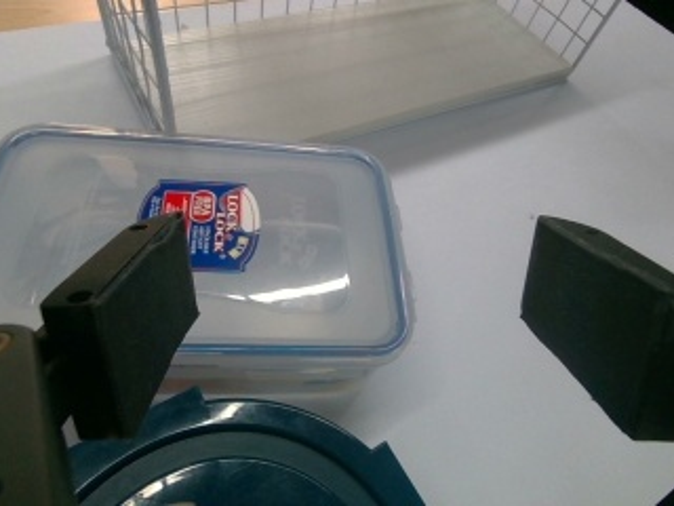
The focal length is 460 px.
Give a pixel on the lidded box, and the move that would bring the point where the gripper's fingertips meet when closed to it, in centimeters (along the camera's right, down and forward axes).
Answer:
(234, 254), offset (-4.8, 0.5, 9.6)

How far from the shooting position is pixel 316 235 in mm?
218

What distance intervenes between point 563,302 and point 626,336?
16mm

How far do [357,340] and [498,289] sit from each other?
0.148 m

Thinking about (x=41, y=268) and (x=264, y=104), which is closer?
(x=41, y=268)

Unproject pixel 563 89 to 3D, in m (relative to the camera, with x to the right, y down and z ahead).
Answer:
(0.223, -0.161, 0.452)

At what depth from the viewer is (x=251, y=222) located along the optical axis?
0.704 feet

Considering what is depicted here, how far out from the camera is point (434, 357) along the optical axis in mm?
268

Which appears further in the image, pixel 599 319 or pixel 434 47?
pixel 434 47

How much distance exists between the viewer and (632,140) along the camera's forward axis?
0.426 meters

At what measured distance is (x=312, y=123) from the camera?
0.343 metres

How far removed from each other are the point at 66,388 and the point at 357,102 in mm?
331

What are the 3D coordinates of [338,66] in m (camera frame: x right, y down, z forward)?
(0.001, -0.158, 0.386)

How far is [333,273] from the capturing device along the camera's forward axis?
0.208m

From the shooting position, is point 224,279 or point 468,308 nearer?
point 224,279

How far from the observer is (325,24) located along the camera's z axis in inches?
16.53

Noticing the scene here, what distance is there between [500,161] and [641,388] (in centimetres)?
32.6

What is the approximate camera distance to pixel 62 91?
0.335 m
